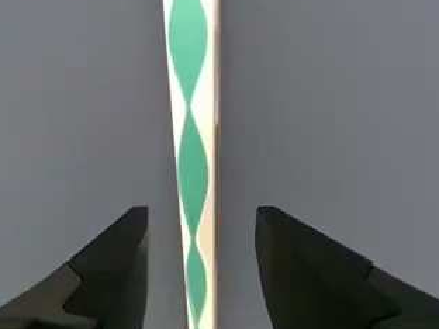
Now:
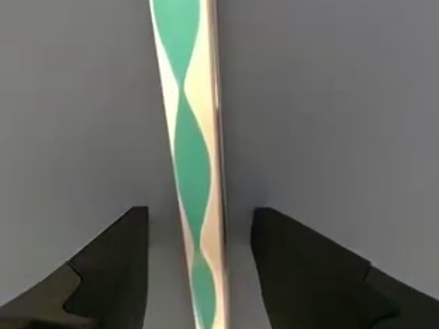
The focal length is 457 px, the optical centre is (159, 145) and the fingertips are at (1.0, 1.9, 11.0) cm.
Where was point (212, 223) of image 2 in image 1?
[208, 221]
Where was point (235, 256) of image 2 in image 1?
[225, 252]
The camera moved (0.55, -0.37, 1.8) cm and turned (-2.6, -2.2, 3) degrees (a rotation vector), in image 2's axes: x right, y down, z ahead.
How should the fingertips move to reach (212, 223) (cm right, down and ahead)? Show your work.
Same point in image 1: (208, 221)
Lens distortion: small
With the camera's turn undone = (208, 221) rotated by (2.6, 2.2, -3) degrees = (229, 197)
Parallax in y = 197 - 223 = -26 px
Pixels from centre = 197 - 145 = 52 px
Depth = (focal length * move down - pixels from centre * move ahead) / parallax = (457 * (-0.37) - 52 * 1.8) / (-26) = (-169.09 - 93.6) / (-26) = -262.69 / (-26) = 10.1 cm
Right of the camera = (x - centre x) * depth / focal length = (212 - 159) * 10.1 / 457 = 1.2 cm
Down from the camera = (y - centre y) * depth / focal length = (223 - 145) * 10.1 / 457 = 1.7 cm
From the fingertips = (right, down, depth) - fingertips = (1.2, 1.7, 10.1) - (1.0, 1.9, 11.0) = (0.2, -0.2, -0.9) cm
Is that point where the fingertips would close? yes
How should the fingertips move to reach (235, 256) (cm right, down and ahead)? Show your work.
Same point in image 1: (225, 252)
Lens distortion: small
With the camera's turn undone = (225, 252) rotated by (2.6, 2.2, -3) degrees = (247, 227)
Parallax in y = 227 - 256 = -29 px
Pixels from centre = 227 - 145 = 82 px
Depth = (focal length * move down - pixels from centre * move ahead) / parallax = (457 * (-0.37) - 82 * 1.8) / (-29) = (-169.09 - 147.6) / (-29) = -316.69 / (-29) = 10.9 cm
Right of the camera = (x - centre x) * depth / focal length = (235 - 159) * 10.9 / 457 = 1.8 cm
Down from the camera = (y - centre y) * depth / focal length = (256 - 145) * 10.9 / 457 = 2.6 cm
From the fingertips = (right, down, depth) - fingertips = (1.8, 2.6, 10.9) - (1.0, 1.9, 11.0) = (0.8, 0.7, -0.1) cm
Is that point where the fingertips would close? yes
